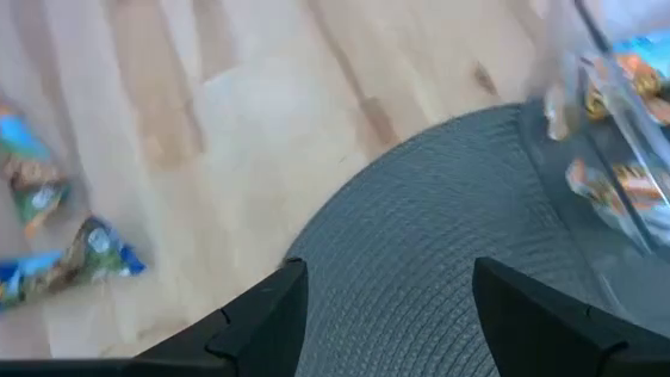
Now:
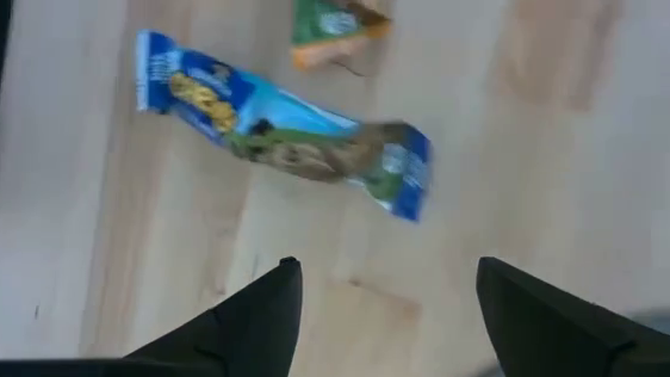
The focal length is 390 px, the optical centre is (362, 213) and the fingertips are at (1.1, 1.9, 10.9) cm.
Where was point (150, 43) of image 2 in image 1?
out of view
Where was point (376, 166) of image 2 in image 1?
[91, 252]
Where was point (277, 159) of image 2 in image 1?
[34, 290]
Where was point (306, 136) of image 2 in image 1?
[45, 266]
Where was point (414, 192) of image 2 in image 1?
[125, 250]
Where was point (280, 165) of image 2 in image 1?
[41, 292]
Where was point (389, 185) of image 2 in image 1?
[112, 258]
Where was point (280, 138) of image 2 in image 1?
[31, 278]
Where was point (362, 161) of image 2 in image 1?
[78, 255]
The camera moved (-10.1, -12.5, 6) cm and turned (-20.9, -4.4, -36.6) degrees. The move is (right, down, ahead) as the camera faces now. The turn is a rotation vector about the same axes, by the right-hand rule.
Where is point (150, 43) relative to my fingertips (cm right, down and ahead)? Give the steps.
In image 1: out of view, so can't triangulate
Estimated depth ≈ 15.1 cm
Right of the camera = (x - centre x) * depth / focal length = (150 - 362) * 15.1 / 390 = -8.2 cm
Down from the camera = (y - centre y) * depth / focal length = (43 - 213) * 15.1 / 390 = -6.6 cm
From the fingertips = (right, down, depth) - fingertips = (-8.2, -6.6, 15.1) - (1.1, 1.9, 10.9) = (-9.3, -8.5, 4.2) cm
Between the fingers? no
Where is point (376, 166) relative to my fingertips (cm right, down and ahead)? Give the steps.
In image 1: (91, 252)
Lens distortion: small
Without the rotation = (91, 252) rotated by (20.9, 4.4, 36.6) degrees = (182, -56)
Parallax in y = -56 - 166 = -222 px
Pixels from centre = -56 - 213 = -269 px
Depth = (focal length * move down - pixels from centre * move ahead) / parallax = (390 * (-12.5) - (-269) * 6) / (-222) = (-4875 - (-1614)) / (-222) = -3261 / (-222) = 14.7 cm
Right of the camera = (x - centre x) * depth / focal length = (376 - 362) * 14.7 / 390 = 0.5 cm
Down from the camera = (y - centre y) * depth / focal length = (166 - 213) * 14.7 / 390 = -1.8 cm
From the fingertips = (right, down, depth) - fingertips = (0.5, -1.8, 14.7) - (1.1, 1.9, 10.9) = (-0.6, -3.7, 3.8) cm
Between the fingers? no
